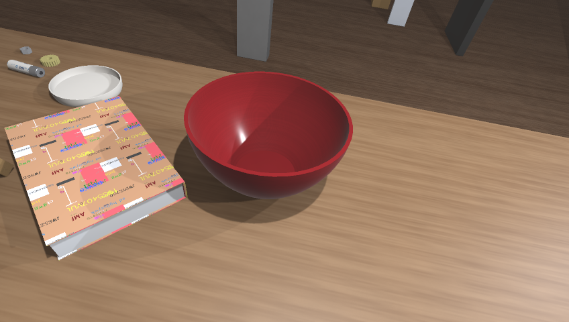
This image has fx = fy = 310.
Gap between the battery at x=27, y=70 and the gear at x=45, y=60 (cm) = 1.7
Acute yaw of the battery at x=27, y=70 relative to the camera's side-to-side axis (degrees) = 17
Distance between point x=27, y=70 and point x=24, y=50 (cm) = 7.3
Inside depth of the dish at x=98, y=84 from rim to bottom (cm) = 1.0
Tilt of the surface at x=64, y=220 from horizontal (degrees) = 0
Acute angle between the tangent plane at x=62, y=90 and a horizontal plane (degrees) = 0
